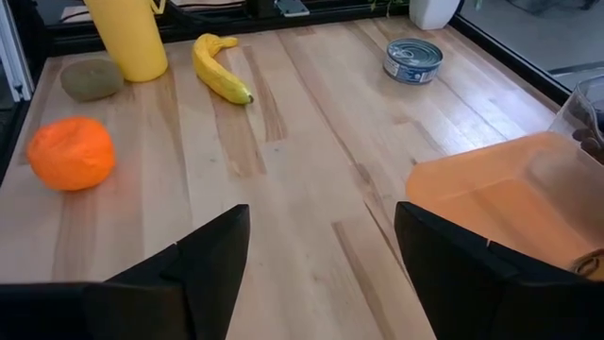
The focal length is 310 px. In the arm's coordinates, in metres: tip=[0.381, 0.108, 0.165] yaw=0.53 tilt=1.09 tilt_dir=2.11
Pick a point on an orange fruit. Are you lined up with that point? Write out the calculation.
Orange fruit: at (70, 150)
Where the gripper would land if it went straight down: (318, 338)
Error right in the image ≈ -0.231 m
Error up in the image ≈ 0.142 m
Image right, in the arm's axes = (cos(yaw), sin(yaw)) = (cos(0.53), sin(0.53)) = (0.863, 0.506)
Image up, in the arm's axes = (-sin(yaw), cos(yaw)) = (-0.506, 0.863)
Move = error right · image right + error up · image up = -0.231 · (0.863, 0.506) + 0.142 · (-0.506, 0.863) = (-0.271, 0.006) m
Target = tip + move = (0.381, 0.108) + (-0.271, 0.006) = (0.110, 0.114) m
Length of the move = √((-0.271)² + 0.006²) = 0.271 m
Lined up (within 0.02 m)? 0.271 ≥ 0.02, so no
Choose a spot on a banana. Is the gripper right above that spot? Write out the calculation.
Banana: at (210, 70)
Where the gripper would land if it went straight down: (318, 338)
Error right in the image ≈ -0.138 m
Error up in the image ≈ 0.322 m
Image right, in the arm's axes = (cos(yaw), sin(yaw)) = (cos(0.53), sin(0.53)) = (0.863, 0.506)
Image up, in the arm's axes = (-sin(yaw), cos(yaw)) = (-0.506, 0.863)
Move = error right · image right + error up · image up = -0.138 · (0.863, 0.506) + 0.322 · (-0.506, 0.863) = (-0.282, 0.208) m
Target = tip + move = (0.381, 0.108) + (-0.282, 0.208) = (0.099, 0.316) m
Length of the move = √((-0.282)² + 0.208²) = 0.350 m
Lined up (within 0.02 m)? 0.350 ≥ 0.02, so no
